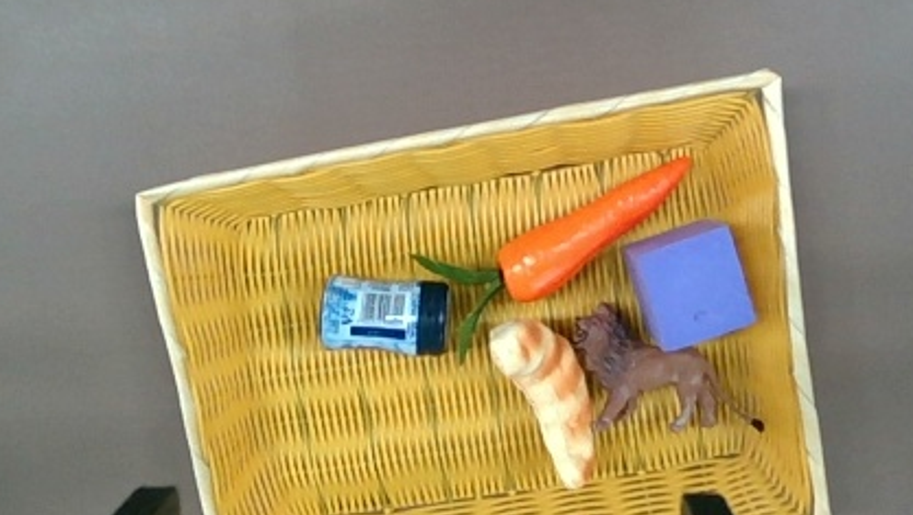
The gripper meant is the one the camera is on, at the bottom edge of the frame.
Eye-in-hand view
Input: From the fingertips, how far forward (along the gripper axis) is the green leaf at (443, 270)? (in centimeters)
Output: approx. 38.3 centimeters
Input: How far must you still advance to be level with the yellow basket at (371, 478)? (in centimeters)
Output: approx. 40.1 centimeters
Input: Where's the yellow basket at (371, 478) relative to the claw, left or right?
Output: left
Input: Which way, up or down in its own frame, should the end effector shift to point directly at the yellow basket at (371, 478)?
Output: down
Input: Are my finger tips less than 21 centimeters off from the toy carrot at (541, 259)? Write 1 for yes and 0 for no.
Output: 0
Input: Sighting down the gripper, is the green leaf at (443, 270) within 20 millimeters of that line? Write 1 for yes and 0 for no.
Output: 0
